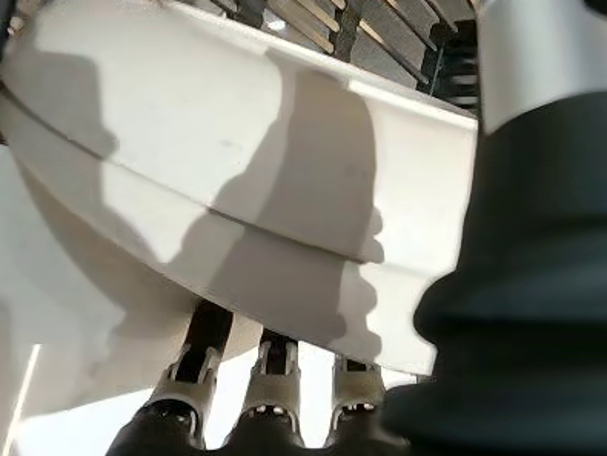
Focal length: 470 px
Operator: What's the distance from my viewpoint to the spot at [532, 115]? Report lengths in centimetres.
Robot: ~6.5 centimetres
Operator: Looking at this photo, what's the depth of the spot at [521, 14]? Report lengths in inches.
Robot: ~2.8 inches
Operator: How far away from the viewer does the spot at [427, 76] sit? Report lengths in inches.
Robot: ~15.6 inches
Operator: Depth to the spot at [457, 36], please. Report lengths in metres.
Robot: ~0.392 metres
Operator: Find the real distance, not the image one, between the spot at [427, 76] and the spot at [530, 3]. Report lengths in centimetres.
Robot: ~34.8 centimetres
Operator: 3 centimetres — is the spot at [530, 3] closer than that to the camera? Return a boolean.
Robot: false
